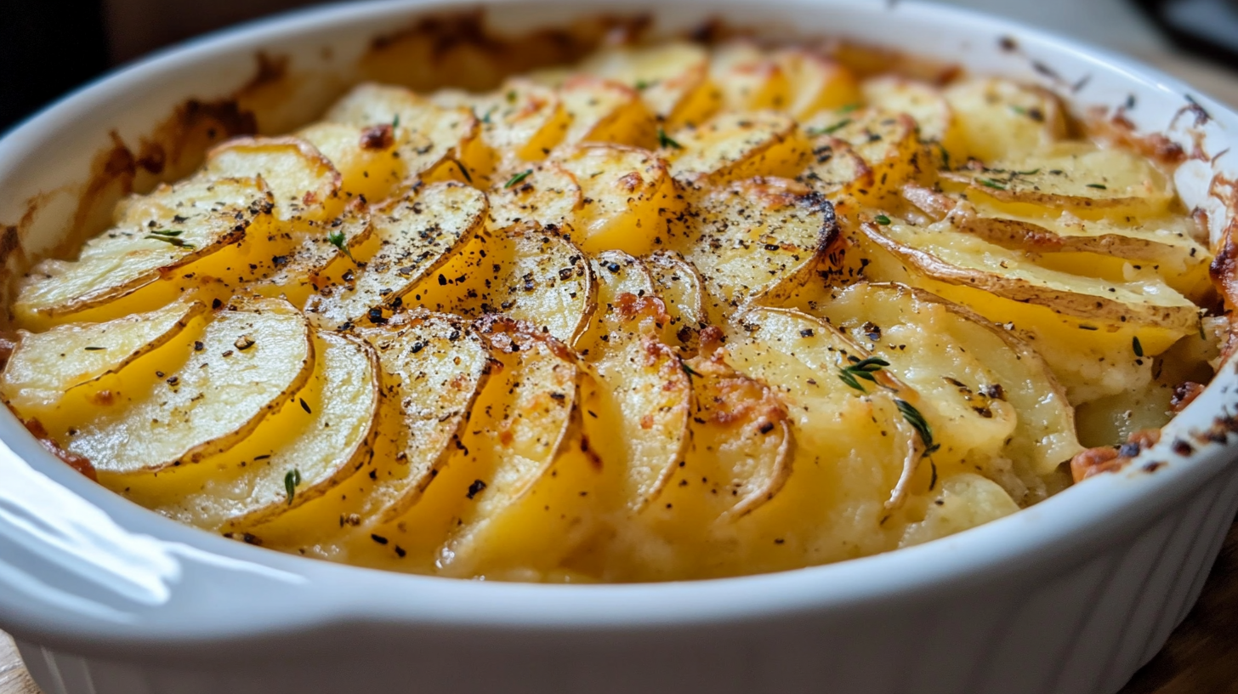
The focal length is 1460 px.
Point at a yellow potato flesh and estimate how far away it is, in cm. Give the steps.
Position in the image: (197, 397)
Opposite edges: (83, 456), (309, 332)
Size in pixels = sqrt((309 - 83)^2 + (456 - 332)^2) = 258 px
True size ≈ 5.0 cm
Distance = focal length * true size / size in pixels = 1460 * 5.0 / 258 = 28.3 cm
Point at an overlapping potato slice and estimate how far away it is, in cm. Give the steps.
Position in the image: (1036, 281)
Opposite edges: (860, 228), (1197, 325)
Size in pixels = sqrt((1197 - 860)^2 + (325 - 228)^2) = 351 px
True size ≈ 7.3 cm
Distance = focal length * true size / size in pixels = 1460 * 7.3 / 351 = 30.4 cm
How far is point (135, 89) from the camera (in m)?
0.380
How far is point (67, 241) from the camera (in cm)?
35.0
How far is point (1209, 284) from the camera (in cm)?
32.5
